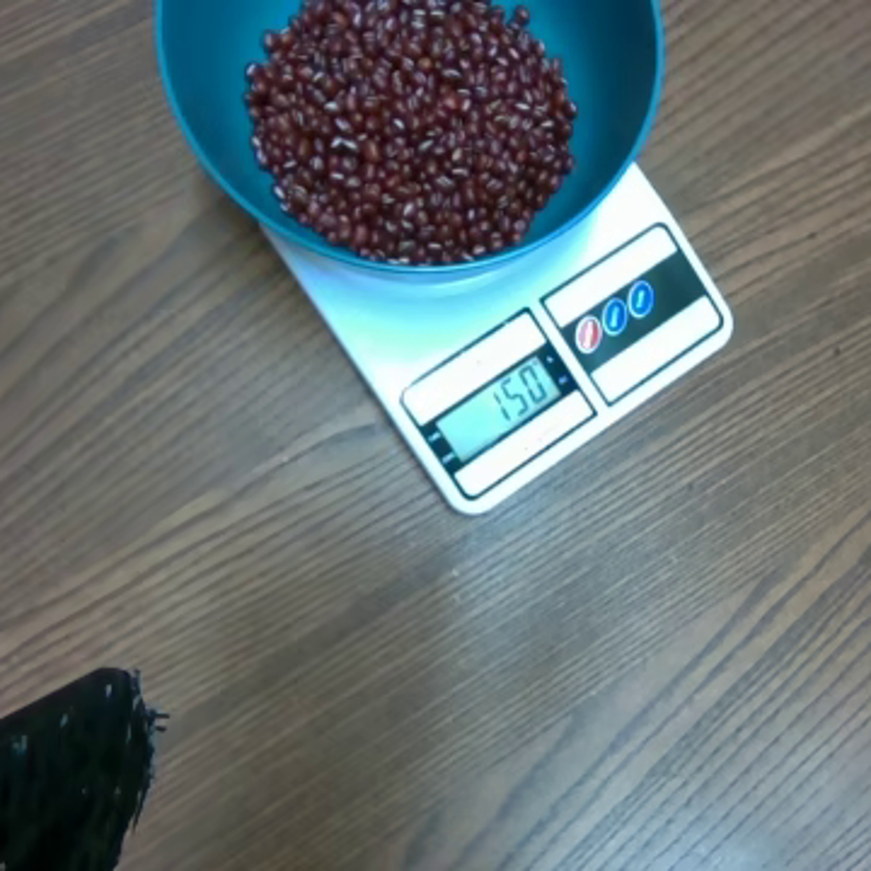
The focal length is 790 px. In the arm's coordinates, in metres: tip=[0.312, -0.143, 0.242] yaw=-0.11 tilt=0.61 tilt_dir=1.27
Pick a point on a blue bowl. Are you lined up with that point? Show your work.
Blue bowl: pixel (618, 68)
Going straight down, the gripper lands at: (453, 594)
Offset right in the image ~ 0.054 m
Offset up in the image ~ 0.199 m
Image right, in the arm's axes = (cos(yaw), sin(yaw)) = (cos(-0.11), sin(-0.11)) = (0.994, -0.110)
Image up, in the arm's axes = (-sin(yaw), cos(yaw)) = (0.110, 0.994)
Move = offset right * image right + offset up * image up = 0.054 * (0.994, -0.110) + 0.199 * (0.110, 0.994) = (0.076, 0.192) m
Goal = tip + move = (0.312, -0.143) + (0.076, 0.192) = (0.388, 0.049) m
Length of the move = sqrt(0.076**2 + 0.192**2) = 0.206 m
Lined up (within 0.02 m)? 0.206 >= 0.02, so no
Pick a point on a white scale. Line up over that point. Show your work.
White scale: pixel (656, 320)
Going straight down, the gripper lands at: (453, 594)
Offset right in the image ~ 0.085 m
Offset up in the image ~ 0.120 m
Image right, in the arm's axes = (cos(yaw), sin(yaw)) = (cos(-0.11), sin(-0.11)) = (0.994, -0.110)
Image up, in the arm's axes = (-sin(yaw), cos(yaw)) = (0.110, 0.994)
Move = offset right * image right + offset up * image up = 0.085 * (0.994, -0.110) + 0.120 * (0.110, 0.994) = (0.098, 0.110) m
Goal = tip + move = (0.312, -0.143) + (0.098, 0.110) = (0.410, -0.033) m
Length of the move = sqrt(0.098**2 + 0.110**2) = 0.147 m
Already lined up (within 0.02 m)? 0.147 >= 0.02, so no
